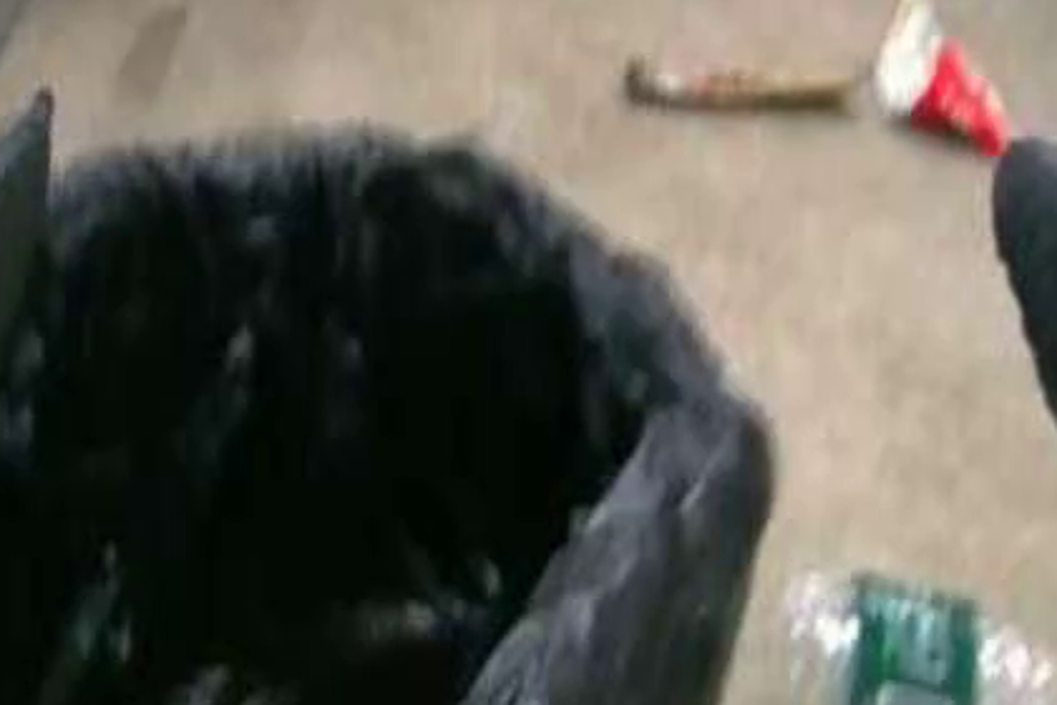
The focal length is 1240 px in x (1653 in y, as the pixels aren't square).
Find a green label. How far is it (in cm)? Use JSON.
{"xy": [919, 638], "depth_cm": 56.9}
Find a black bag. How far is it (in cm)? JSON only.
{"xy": [230, 575], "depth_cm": 44.8}
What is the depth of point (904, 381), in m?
0.827
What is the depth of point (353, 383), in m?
0.430
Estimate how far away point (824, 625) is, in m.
0.608
